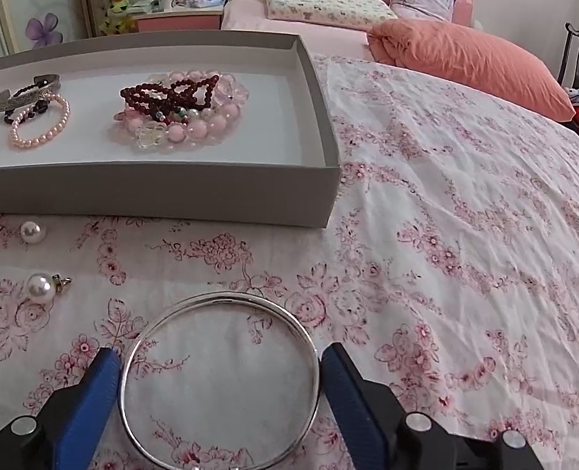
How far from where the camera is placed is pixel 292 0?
1.455 metres

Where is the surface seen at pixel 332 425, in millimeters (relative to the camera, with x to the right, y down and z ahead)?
(17, 63, 108)

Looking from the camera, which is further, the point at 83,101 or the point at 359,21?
the point at 359,21

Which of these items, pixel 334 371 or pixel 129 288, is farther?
pixel 129 288

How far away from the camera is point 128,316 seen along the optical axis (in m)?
0.124

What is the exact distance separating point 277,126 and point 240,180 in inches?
3.75

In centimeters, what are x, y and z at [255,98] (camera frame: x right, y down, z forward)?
(-2.2, -10.0, 24.8)

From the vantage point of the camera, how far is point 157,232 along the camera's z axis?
154mm

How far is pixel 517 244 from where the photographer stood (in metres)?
0.185

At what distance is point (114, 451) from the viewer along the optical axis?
89mm

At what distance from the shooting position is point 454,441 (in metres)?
0.068

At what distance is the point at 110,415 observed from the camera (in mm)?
97

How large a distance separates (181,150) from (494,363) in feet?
0.637

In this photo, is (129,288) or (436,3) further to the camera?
(436,3)

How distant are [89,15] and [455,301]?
2405 millimetres

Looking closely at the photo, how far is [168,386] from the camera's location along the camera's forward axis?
10.8 cm

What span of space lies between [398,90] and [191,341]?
0.947 ft

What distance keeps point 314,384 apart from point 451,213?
0.130 m

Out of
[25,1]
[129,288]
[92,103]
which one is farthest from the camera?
[25,1]

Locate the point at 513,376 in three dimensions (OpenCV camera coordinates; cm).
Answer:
(10.3, 5.8, 12.7)

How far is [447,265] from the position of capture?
16.4cm

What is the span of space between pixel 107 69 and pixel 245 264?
249 millimetres

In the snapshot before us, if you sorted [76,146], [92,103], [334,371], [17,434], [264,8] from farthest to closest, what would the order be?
[264,8] → [92,103] → [76,146] → [334,371] → [17,434]
